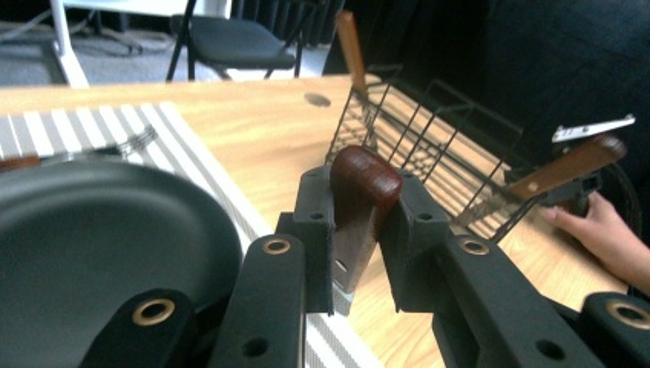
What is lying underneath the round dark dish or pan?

A striped placemat

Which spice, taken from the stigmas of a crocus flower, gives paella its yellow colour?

Saffron

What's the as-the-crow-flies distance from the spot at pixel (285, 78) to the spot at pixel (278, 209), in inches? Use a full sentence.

Taking depth into account, the spot at pixel (285, 78) and the spot at pixel (278, 209) are 13.7 in apart.

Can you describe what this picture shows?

A black gripper holds a utensil with a dark wooden handle over a wooden table with a striped placemat, a round dark dish or pan and a wire basket, while a hand is visible on the right.

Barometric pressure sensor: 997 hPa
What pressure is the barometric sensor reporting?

997 hPa

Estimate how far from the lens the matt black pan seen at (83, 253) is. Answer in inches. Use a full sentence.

The matt black pan seen at (83, 253) lies at roughly 9.7 in from the camera.

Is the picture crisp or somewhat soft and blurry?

The picture is somewhat soft and blurry.

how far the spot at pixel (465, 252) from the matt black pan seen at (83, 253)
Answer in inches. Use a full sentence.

A straight line from the spot at pixel (465, 252) to the matt black pan seen at (83, 253) would be 10.8 in long.

